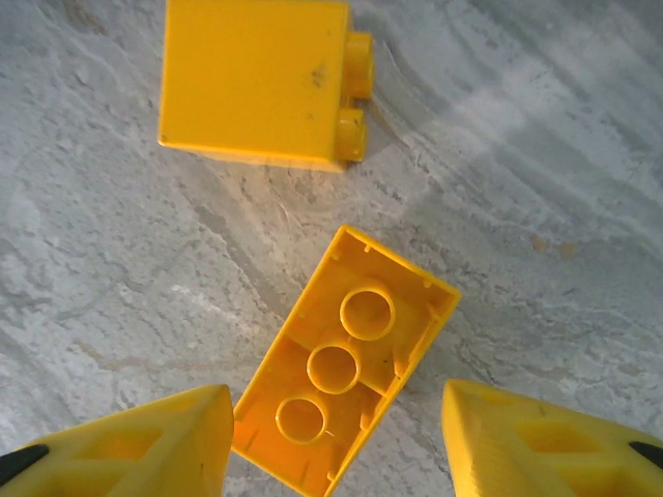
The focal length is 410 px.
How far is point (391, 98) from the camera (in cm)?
11.0
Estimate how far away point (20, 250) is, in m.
0.128
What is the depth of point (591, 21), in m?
0.102
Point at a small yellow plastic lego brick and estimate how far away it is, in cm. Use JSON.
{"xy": [265, 77], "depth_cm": 8.2}
